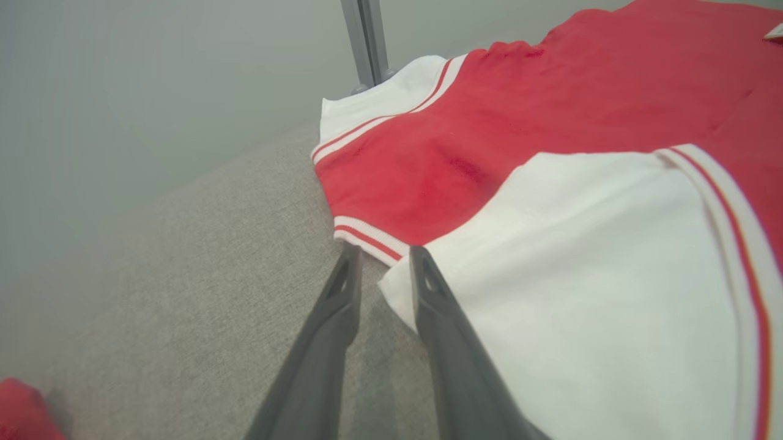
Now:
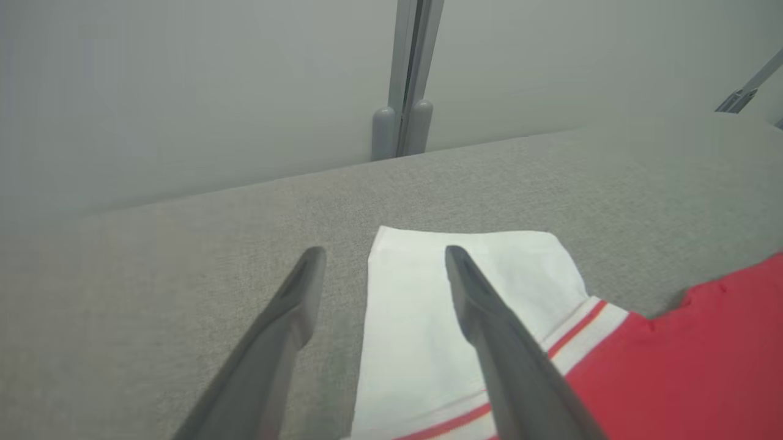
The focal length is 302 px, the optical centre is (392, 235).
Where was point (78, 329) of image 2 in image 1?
[241, 207]
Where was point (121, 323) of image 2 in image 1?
[268, 196]
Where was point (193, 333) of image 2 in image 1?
[319, 186]
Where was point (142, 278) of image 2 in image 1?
[271, 176]
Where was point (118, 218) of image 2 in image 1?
[237, 163]
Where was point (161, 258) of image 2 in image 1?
[278, 166]
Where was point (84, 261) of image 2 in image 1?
[226, 184]
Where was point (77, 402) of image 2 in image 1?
[257, 233]
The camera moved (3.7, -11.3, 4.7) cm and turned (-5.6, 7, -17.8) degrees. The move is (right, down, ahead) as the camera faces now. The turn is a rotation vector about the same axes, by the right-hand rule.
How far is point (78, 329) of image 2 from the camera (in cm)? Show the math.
Match in image 1: (241, 207)
Lens distortion: too large to triangulate
Depth by eye ~ 13.1 cm
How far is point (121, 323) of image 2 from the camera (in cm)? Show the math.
Match in image 1: (268, 196)
Lens distortion: too large to triangulate
Depth by eye ~ 13.5 cm
